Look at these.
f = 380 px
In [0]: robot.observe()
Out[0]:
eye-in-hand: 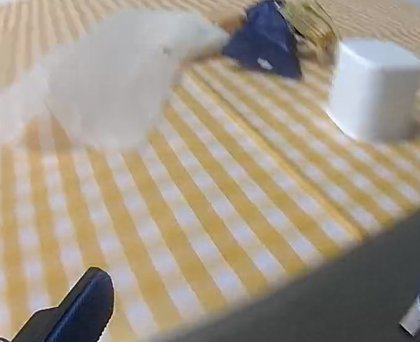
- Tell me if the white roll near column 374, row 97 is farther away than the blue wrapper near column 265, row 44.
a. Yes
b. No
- b
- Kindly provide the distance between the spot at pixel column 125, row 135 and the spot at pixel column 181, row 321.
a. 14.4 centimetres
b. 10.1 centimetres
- a
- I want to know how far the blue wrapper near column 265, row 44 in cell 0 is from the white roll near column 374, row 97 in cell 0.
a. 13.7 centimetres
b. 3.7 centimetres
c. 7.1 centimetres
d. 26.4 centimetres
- a
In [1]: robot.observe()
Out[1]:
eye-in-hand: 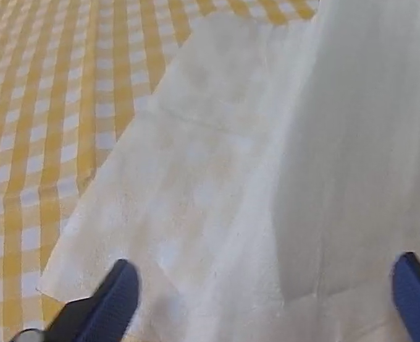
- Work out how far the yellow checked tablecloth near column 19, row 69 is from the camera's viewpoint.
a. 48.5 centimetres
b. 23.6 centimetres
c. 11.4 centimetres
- b
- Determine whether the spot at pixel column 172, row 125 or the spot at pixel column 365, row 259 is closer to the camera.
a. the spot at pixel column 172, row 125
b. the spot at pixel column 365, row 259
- b
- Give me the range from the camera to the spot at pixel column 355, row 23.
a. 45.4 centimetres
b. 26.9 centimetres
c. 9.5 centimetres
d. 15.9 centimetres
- d
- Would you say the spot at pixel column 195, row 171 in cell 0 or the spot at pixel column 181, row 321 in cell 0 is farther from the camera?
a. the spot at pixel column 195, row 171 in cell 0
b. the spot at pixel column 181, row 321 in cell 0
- a
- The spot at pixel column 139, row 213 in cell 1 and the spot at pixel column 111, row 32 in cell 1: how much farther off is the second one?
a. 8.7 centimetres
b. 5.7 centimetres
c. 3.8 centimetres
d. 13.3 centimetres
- a
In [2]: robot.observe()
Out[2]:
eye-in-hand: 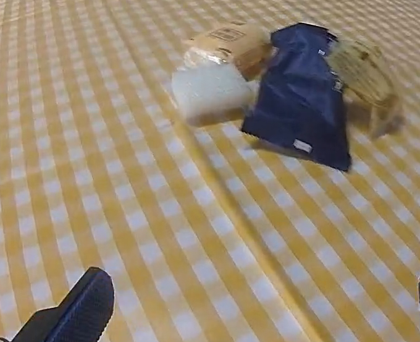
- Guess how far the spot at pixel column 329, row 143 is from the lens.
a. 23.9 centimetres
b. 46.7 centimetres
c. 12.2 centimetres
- a
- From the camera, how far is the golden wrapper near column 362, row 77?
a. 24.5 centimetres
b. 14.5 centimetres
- a
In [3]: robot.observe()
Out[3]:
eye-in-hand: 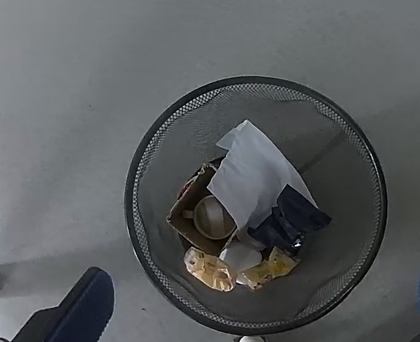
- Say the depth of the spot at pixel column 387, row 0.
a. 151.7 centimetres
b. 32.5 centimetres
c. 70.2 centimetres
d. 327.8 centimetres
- c
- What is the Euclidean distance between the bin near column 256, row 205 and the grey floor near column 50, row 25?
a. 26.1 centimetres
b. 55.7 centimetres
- b
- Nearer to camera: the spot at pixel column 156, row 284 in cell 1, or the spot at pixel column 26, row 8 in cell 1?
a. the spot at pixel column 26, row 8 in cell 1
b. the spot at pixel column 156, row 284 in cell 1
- b
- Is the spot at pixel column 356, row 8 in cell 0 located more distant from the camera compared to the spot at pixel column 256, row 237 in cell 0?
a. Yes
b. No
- a
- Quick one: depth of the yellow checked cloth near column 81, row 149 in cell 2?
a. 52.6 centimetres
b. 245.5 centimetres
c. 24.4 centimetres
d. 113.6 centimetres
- c
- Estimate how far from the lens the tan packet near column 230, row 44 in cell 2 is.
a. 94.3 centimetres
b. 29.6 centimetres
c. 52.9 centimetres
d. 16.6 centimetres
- b
